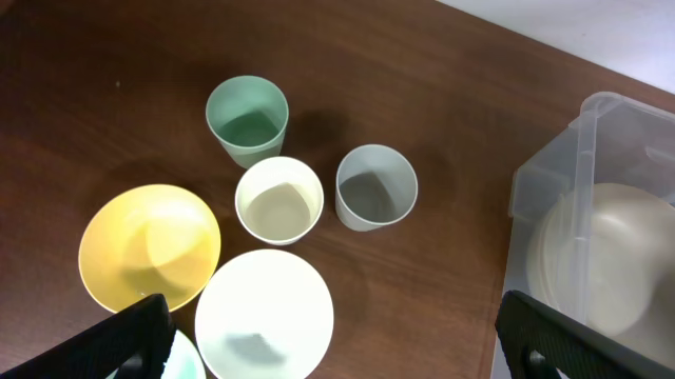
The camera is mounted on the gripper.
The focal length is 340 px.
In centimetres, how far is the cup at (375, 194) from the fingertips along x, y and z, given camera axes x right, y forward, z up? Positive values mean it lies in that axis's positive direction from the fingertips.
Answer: (4.4, 30.1, 2.9)
